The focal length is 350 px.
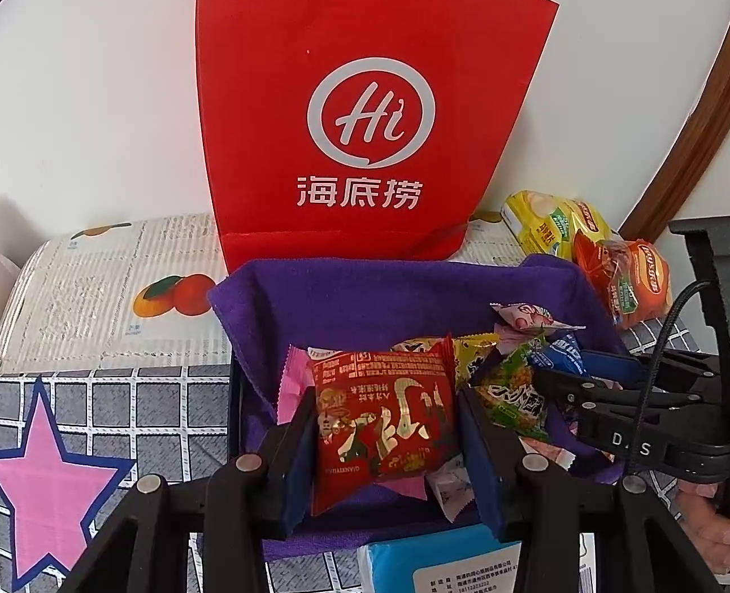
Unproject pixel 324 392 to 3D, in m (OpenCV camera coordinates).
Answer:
(-0.012, 0.029, 0.101)

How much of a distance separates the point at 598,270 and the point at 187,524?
1.320ft

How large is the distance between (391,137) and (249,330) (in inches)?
6.51

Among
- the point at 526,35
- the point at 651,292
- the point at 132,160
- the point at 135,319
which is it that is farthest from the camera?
the point at 651,292

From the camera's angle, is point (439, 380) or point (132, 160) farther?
point (132, 160)

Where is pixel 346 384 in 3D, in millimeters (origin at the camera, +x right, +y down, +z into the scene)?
(-6, 26, 101)

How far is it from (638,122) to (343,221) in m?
0.48

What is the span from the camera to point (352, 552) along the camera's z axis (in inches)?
6.80

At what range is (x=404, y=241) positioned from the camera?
11.99 inches

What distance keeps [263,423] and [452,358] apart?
141 millimetres

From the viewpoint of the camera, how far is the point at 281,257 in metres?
0.29

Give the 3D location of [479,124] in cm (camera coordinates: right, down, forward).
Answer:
(8.2, -12.7, 22.2)

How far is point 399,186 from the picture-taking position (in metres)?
0.26

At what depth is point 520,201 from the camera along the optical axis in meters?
0.39

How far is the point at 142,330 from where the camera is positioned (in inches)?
9.96

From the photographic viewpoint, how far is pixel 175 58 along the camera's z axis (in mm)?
219

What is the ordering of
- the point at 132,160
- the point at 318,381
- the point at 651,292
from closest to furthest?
the point at 318,381, the point at 132,160, the point at 651,292

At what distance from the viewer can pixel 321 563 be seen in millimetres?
166

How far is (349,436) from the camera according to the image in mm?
92

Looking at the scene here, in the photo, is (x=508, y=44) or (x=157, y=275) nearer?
(x=508, y=44)

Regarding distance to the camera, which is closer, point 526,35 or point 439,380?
point 439,380

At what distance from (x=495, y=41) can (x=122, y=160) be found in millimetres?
355

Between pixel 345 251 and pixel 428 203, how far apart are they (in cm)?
8.2
